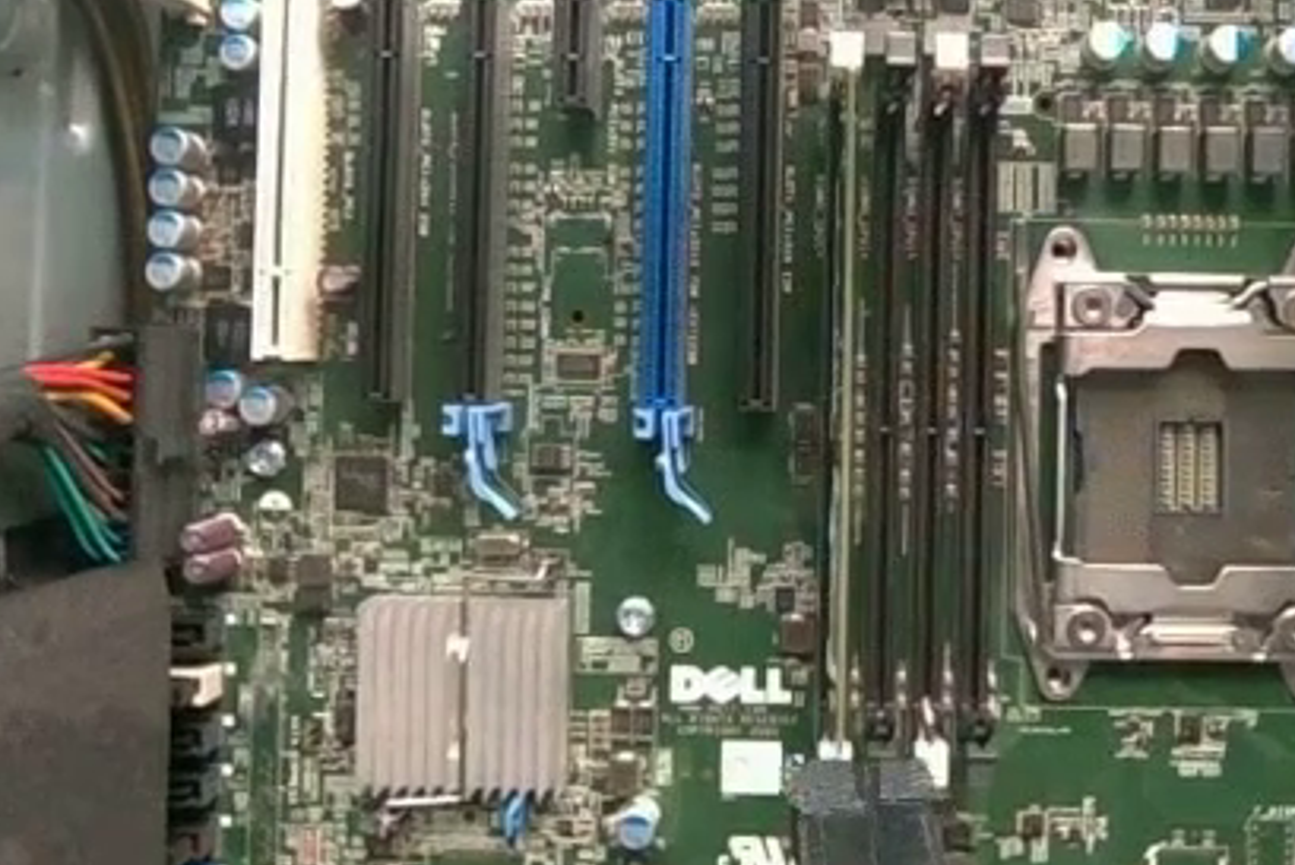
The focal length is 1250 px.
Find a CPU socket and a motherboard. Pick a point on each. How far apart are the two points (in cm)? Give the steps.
CPU socket: at (1179, 435), depth ~ 27.5 cm
Motherboard: at (935, 280), depth ~ 27.7 cm
Gap across the image ~ 6.4 cm
Depth gap = 27.7 - 27.5 = 0.2 cm
Straight-line distance = sqrt(gap across the image**2 + depth gap**2) = sqrt(6.4**2 + 0.2**2) = 6.4 cm
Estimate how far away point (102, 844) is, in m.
0.230
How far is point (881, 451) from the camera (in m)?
0.275
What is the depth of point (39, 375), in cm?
23.3
